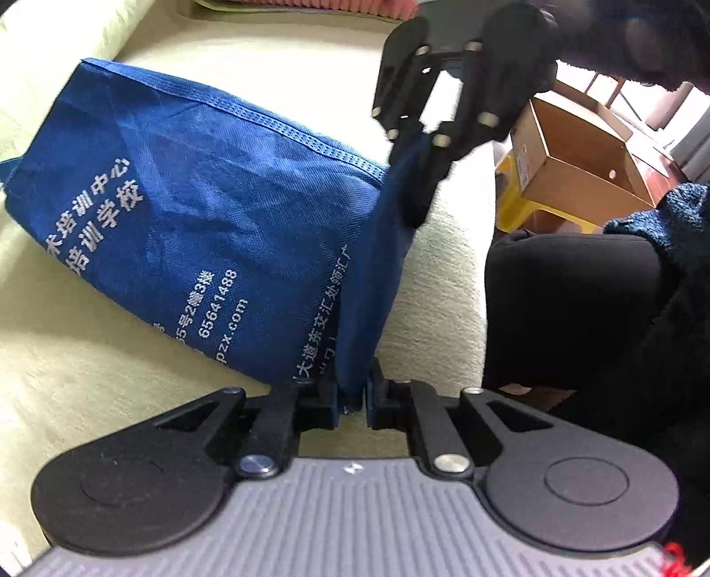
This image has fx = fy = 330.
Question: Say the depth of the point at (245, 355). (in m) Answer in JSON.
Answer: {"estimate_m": 0.165}

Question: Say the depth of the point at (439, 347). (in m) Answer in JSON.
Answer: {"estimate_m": 0.181}

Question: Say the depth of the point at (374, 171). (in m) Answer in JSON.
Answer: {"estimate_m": 0.212}

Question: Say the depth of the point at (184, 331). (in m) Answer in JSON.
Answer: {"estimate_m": 0.163}

